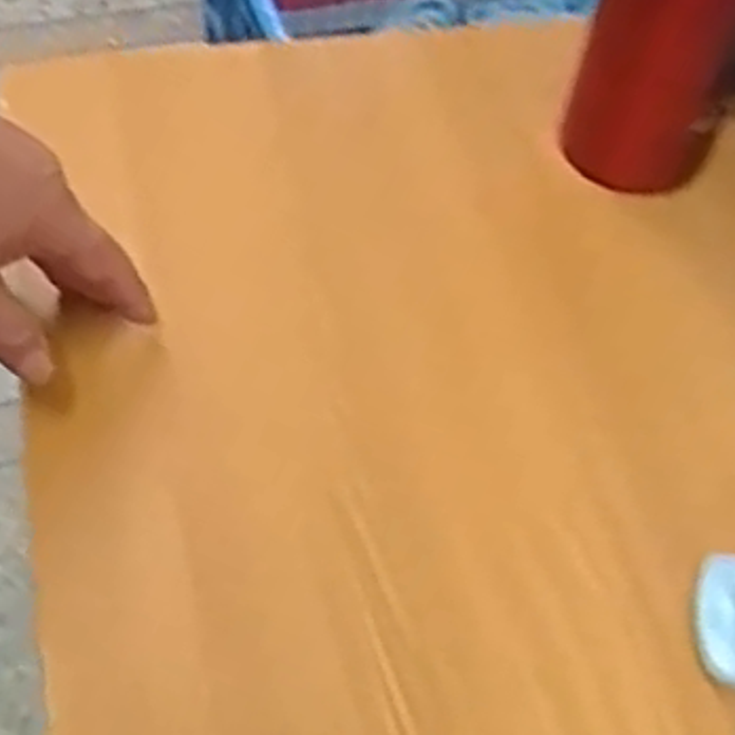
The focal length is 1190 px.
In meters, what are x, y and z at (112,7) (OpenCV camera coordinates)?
(-0.444, -0.621, 2.080)

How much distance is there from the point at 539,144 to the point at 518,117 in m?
0.021

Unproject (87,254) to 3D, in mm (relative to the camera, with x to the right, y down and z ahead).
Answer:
(-119, -48, 502)

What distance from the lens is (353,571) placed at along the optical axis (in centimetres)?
50.7

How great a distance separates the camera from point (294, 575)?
503 mm

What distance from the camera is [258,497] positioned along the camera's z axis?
0.529 m

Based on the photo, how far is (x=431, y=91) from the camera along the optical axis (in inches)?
28.02

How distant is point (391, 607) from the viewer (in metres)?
0.500

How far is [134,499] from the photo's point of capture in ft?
1.706

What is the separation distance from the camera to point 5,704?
3.990ft

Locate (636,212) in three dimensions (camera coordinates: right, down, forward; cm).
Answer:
(14.6, -8.4, 67.4)

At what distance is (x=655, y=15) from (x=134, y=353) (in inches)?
12.24

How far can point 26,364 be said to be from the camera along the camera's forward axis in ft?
1.621

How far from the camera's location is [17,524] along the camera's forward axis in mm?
1365

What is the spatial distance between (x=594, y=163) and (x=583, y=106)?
0.109 feet

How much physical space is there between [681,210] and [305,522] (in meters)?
0.293

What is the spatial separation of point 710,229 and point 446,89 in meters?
0.172

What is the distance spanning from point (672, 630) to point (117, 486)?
24.8 cm
